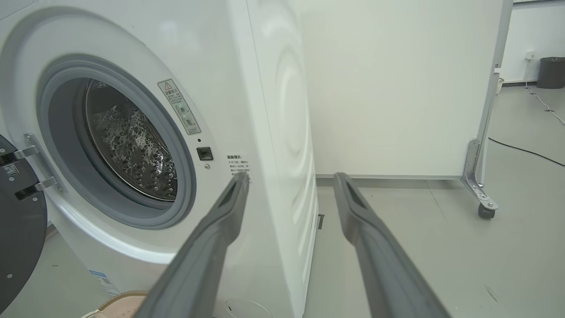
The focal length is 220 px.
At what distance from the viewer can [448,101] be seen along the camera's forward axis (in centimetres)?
72.5

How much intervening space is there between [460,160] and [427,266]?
0.46 m

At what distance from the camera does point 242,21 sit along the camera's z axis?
240 millimetres

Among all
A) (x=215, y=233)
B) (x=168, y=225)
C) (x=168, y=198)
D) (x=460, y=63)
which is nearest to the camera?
(x=215, y=233)

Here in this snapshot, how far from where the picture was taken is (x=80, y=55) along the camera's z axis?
0.30 meters

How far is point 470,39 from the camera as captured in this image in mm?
633

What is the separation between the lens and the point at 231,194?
96 mm

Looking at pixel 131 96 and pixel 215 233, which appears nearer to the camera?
pixel 215 233

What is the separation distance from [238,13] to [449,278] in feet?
2.47

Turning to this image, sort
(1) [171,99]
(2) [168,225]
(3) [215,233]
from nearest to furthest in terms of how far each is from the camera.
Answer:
(3) [215,233]
(1) [171,99]
(2) [168,225]

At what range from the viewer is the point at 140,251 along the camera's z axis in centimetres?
48.4

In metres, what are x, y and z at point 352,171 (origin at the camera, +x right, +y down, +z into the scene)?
(0.313, -0.012, 0.930)

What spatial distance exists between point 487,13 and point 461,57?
0.13 meters

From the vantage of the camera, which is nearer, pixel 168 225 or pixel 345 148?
pixel 168 225

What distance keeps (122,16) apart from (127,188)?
40.4cm

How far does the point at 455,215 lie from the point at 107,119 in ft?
3.56

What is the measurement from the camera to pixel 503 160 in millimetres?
985

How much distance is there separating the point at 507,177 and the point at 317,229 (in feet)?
2.83

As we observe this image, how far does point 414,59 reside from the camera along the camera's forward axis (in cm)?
69.5

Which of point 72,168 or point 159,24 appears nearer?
point 159,24

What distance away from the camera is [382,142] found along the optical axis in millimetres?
845

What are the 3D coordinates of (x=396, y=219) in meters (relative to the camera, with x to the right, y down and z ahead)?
(0.428, 0.167, 0.785)

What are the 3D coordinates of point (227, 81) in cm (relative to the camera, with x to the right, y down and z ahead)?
(-6.0, -10.8, 25.3)
